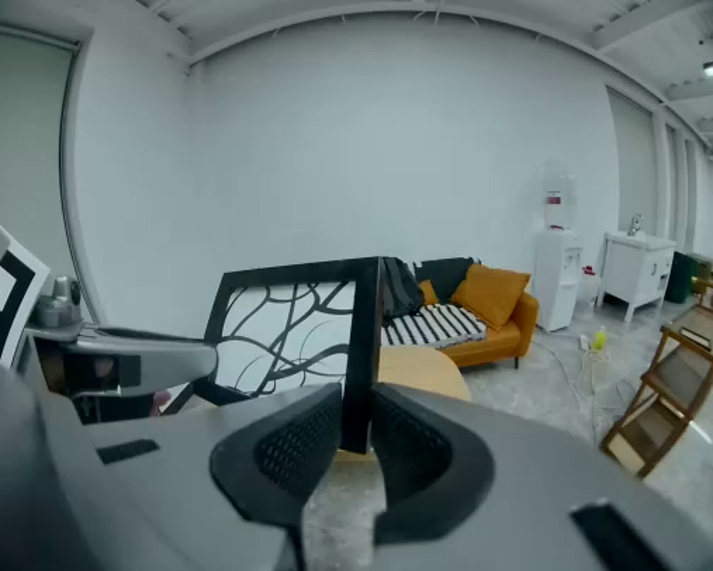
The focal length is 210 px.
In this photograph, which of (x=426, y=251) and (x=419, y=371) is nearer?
(x=419, y=371)

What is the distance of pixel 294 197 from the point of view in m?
1.481

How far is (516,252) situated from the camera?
149.6 centimetres

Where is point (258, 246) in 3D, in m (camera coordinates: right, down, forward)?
(-0.799, -0.314, 1.609)

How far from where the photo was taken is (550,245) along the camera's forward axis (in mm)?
1311

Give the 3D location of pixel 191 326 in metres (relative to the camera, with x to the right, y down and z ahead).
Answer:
(-1.413, 0.360, 1.532)

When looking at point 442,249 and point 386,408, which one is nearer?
point 386,408

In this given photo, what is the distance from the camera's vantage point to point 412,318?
1299mm

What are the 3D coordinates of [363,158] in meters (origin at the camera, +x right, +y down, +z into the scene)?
(0.052, -0.912, 1.379)

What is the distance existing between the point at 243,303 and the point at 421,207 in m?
1.543

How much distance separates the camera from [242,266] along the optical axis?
5.447 ft

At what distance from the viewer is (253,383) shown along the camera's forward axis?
0.128 metres

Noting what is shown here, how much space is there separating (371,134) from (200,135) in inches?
57.30

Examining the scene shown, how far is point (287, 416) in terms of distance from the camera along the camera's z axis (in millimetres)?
68

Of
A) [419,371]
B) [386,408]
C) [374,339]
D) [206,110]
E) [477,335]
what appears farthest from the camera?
[206,110]

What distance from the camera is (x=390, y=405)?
89mm

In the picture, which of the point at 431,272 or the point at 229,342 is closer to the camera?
the point at 229,342

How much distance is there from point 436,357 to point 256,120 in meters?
1.990

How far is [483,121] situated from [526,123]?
1.371ft

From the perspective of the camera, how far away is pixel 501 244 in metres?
1.490

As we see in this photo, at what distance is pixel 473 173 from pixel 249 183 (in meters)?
1.710

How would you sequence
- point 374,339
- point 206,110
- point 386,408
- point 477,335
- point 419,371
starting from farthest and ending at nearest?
point 206,110 > point 477,335 > point 419,371 > point 374,339 > point 386,408

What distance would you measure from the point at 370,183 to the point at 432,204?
0.478m
